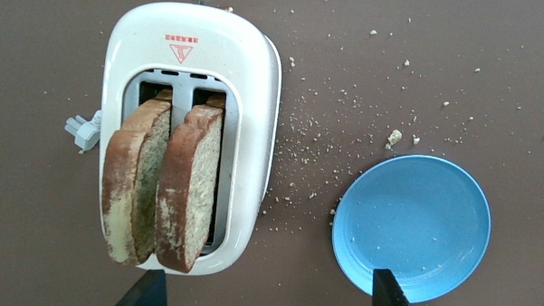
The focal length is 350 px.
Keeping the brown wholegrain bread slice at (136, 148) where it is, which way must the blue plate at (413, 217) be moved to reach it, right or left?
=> Left
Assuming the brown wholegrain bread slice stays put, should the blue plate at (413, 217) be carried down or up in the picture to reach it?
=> Up
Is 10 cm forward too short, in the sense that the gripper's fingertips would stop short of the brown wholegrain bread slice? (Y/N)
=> N
